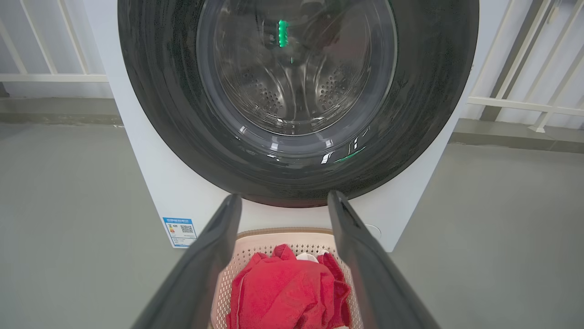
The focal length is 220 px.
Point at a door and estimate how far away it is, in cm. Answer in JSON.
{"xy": [433, 91], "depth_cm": 30.3}
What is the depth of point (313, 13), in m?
0.287
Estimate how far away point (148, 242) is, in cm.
56.3
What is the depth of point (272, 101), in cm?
36.6
